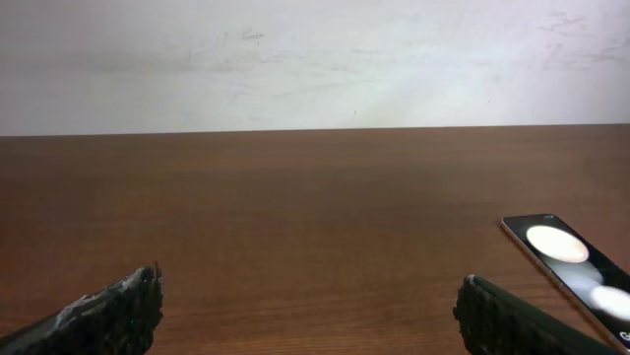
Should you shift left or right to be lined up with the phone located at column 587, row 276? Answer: right
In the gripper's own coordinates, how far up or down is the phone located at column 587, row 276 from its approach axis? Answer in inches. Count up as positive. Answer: -5.8
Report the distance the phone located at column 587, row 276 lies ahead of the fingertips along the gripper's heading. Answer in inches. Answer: 6.4
